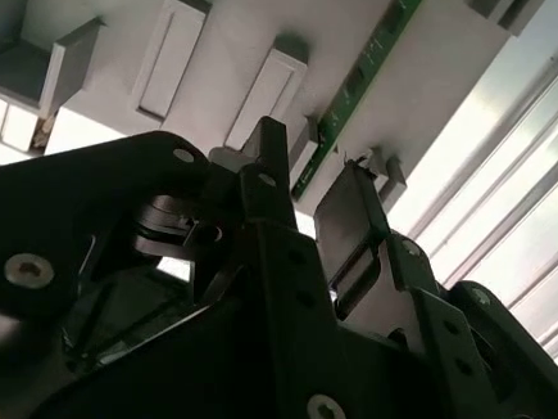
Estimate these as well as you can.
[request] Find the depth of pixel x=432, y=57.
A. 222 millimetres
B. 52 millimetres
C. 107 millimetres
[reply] A
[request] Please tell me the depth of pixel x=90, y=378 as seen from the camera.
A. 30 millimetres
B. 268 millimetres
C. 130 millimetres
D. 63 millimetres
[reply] D
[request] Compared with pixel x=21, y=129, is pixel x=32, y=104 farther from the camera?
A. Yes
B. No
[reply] B
